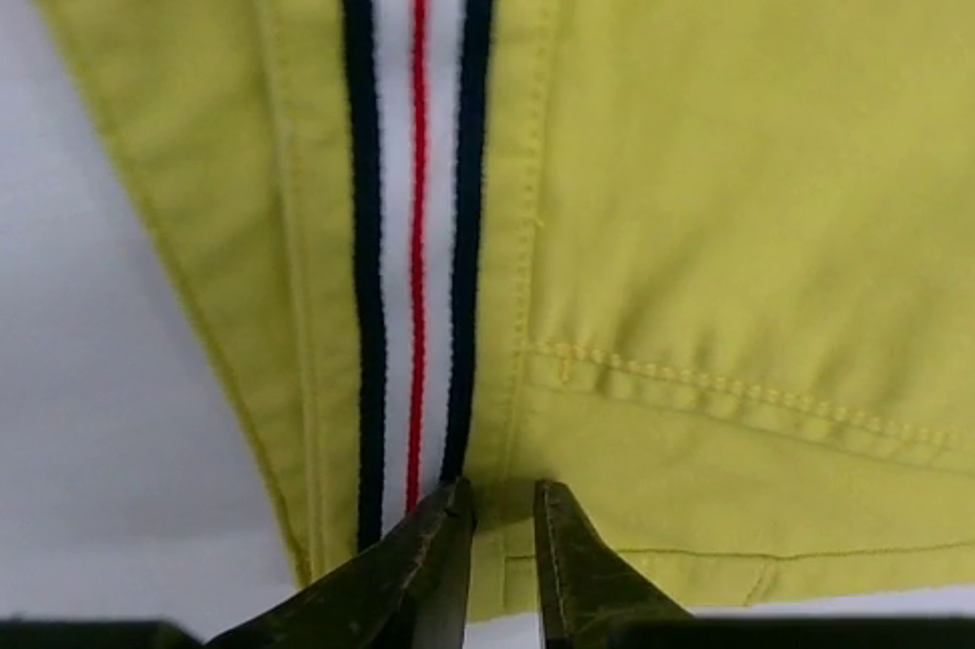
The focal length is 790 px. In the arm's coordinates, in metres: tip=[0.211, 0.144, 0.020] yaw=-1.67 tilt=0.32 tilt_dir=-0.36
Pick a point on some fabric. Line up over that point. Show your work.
Fabric: pixel (829, 304)
Spot straight below the gripper: (499, 471)
Offset right in the image ≈ 0.061 m
Offset up in the image ≈ 0.034 m
Image right, in the arm's axes = (cos(yaw), sin(yaw)) = (cos(-1.67), sin(-1.67)) = (-0.099, -0.995)
Image up, in the arm's axes = (-sin(yaw), cos(yaw)) = (0.995, -0.099)
Move = offset right × image right + offset up × image up = 0.061 × (-0.099, -0.995) + 0.034 × (0.995, -0.099) = (0.028, -0.064) m
Goal = tip + move = (0.211, 0.144) + (0.028, -0.064) = (0.239, 0.080) m
Distance to move = √(0.028² + (-0.064)²) = 0.070 m
Lined up to begin with (within 0.02 m)? 0.070 ≥ 0.02, so no
